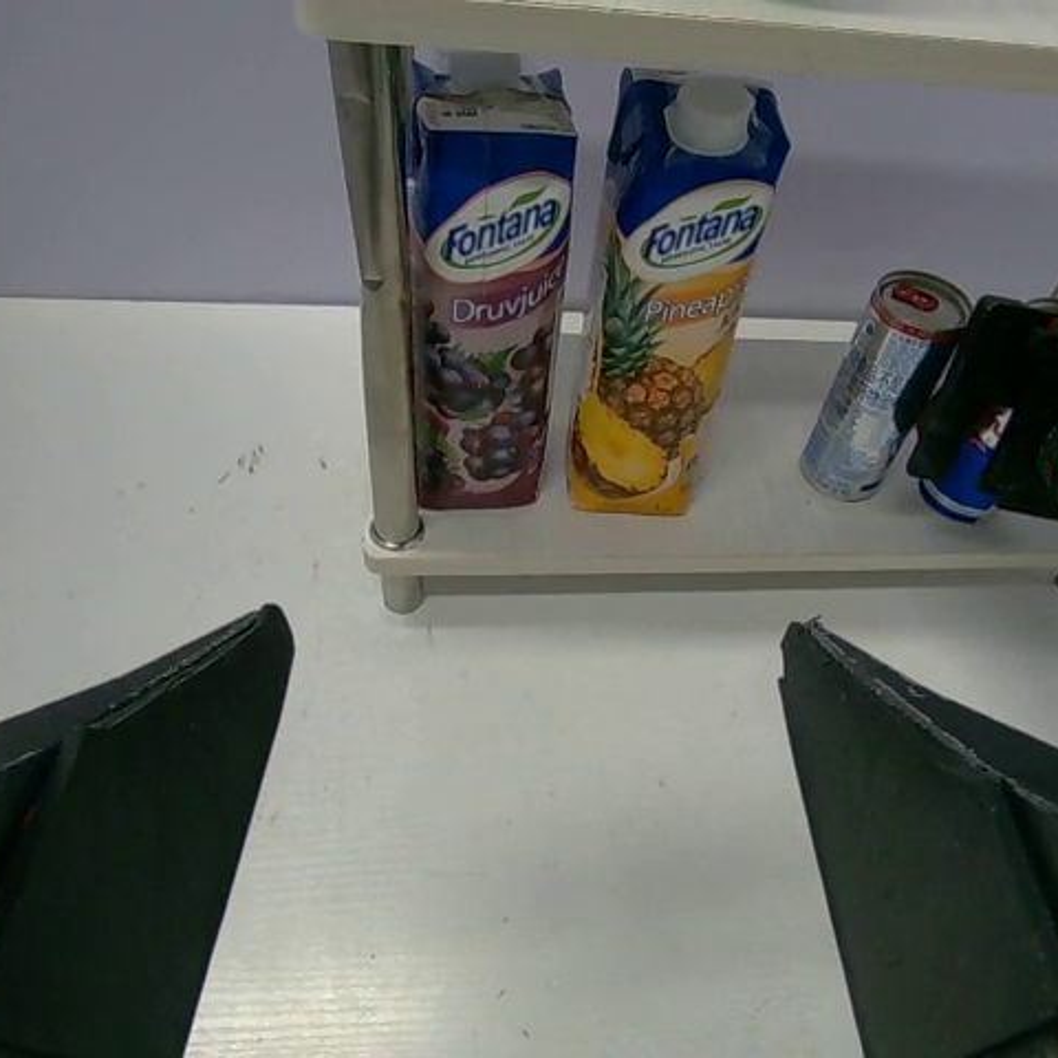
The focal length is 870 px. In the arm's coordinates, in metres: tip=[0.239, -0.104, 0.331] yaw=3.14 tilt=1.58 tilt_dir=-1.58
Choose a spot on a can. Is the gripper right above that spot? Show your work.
Can: at (915, 318)
Where the gripper would land: (465, 1019)
Gap right in the image ≈ 0.198 m
Gap up in the image ≈ 0.286 m
Image right, in the arm's axes = (cos(yaw), sin(yaw)) = (cos(3.14), sin(3.14)) = (-1.000, 0.002)
Image up, in the arm's axes = (-sin(yaw), cos(yaw)) = (-0.002, -1.000)
Move = gap right × image right + gap up × image up = 0.198 × (-1.000, 0.002) + 0.286 × (-0.002, -1.000) = (-0.199, -0.286) m
New position = tip + move = (0.239, -0.104) + (-0.199, -0.286) = (0.040, -0.390) m
Length of the move = √((-0.199)² + (-0.286)²) = 0.348 m
Lined up (within 0.02 m)? 0.348 ≥ 0.02, so no
